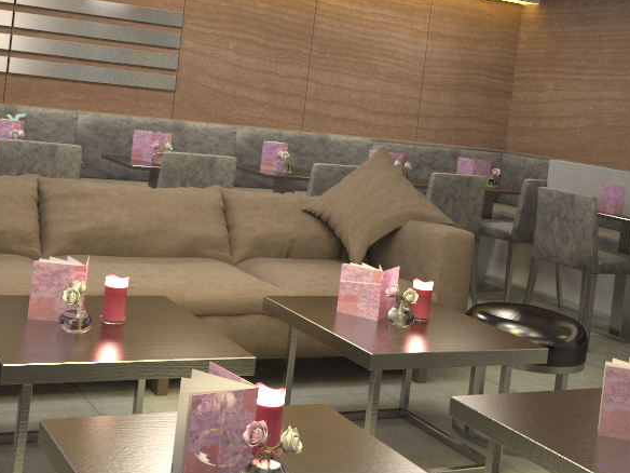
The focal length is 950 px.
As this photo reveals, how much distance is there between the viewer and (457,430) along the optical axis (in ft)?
11.4

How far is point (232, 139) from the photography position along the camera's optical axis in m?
6.08

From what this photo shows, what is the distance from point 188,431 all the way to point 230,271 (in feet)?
6.52

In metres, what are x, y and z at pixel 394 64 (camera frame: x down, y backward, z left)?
(-1.23, -6.80, -0.57)

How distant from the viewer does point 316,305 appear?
3.26m

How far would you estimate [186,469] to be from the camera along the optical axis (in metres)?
1.71

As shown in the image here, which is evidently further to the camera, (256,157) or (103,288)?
(256,157)

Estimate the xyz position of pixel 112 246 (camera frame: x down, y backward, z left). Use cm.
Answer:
(4, -367, 78)

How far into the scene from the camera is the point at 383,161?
13.8 ft

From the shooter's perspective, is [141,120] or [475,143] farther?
[475,143]

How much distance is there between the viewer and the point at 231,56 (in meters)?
6.15

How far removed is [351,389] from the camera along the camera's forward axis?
381cm

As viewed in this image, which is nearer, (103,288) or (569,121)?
(103,288)

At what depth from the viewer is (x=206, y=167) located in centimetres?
458

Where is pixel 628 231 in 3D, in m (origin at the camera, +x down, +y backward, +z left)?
(-0.04, -5.29, -1.68)

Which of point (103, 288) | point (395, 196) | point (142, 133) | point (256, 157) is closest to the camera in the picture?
point (103, 288)

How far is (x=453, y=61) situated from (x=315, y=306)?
4.25m

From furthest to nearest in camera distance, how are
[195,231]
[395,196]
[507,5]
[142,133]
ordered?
[507,5] → [142,133] → [395,196] → [195,231]

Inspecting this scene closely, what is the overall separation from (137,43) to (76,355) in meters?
3.80

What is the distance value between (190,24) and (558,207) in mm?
2539

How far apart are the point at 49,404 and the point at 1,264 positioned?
519 millimetres

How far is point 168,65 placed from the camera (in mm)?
5927

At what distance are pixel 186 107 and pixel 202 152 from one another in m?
0.33
